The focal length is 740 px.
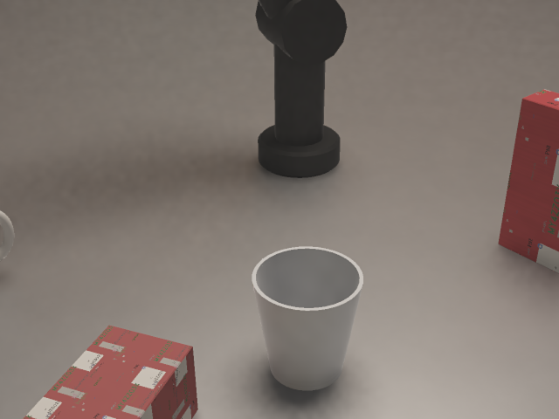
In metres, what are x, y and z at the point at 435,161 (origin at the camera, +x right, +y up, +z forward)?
(0.202, 0.062, 0.957)

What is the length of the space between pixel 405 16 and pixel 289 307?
1.169m

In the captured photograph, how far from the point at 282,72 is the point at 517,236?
1.083 ft

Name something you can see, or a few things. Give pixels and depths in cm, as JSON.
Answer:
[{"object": "cup", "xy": [307, 333], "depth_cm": 55.2}]

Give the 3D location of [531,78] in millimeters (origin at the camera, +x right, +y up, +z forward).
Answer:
(419, 217, 1228)

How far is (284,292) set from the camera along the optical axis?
2.033ft

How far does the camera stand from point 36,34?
1471mm

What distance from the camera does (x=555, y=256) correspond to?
731mm

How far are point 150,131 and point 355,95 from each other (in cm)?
33.3

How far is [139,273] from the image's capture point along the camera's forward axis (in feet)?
2.426

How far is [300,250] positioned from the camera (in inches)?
24.06

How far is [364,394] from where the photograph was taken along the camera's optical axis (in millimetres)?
590

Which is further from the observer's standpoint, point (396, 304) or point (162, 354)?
point (396, 304)

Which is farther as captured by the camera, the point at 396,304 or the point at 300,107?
the point at 300,107

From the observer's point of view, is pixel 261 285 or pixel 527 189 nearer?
pixel 261 285

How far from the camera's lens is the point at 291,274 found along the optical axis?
0.617 m

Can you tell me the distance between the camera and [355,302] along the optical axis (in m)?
0.562

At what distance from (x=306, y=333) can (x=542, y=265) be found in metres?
0.316
